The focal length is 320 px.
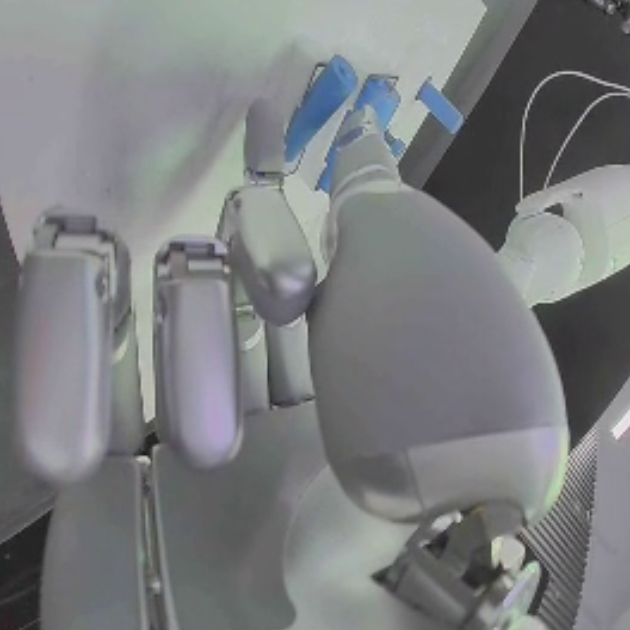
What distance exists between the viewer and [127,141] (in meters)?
0.086

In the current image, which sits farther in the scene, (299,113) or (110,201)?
(299,113)

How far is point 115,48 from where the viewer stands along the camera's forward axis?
63 mm

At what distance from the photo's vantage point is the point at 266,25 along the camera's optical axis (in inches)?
3.59

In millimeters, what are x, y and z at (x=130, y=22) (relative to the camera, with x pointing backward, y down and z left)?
(-60, -58, 50)

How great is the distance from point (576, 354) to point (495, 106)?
29.56 inches

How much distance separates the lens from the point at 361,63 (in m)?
0.148

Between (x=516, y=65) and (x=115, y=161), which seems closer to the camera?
(x=115, y=161)

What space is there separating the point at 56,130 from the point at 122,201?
37mm

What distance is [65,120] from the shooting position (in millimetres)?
66

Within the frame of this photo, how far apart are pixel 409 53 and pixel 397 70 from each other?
1.5 cm

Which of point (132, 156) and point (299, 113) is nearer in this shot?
point (132, 156)

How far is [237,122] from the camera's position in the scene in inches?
4.63

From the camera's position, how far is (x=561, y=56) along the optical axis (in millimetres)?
466

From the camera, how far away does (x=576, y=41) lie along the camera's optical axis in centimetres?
43.5

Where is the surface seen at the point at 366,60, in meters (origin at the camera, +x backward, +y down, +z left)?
(-0.150, -0.109, -0.029)

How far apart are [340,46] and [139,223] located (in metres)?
0.111

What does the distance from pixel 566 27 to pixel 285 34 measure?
74.7 centimetres

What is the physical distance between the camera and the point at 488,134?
2.056ft

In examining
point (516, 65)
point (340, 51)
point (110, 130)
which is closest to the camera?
point (110, 130)

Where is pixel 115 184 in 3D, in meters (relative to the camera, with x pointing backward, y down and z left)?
(-0.094, -0.032, 0.069)

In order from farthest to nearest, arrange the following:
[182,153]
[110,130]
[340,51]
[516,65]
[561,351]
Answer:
[561,351] → [516,65] → [340,51] → [182,153] → [110,130]

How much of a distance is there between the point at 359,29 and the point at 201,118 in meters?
0.087
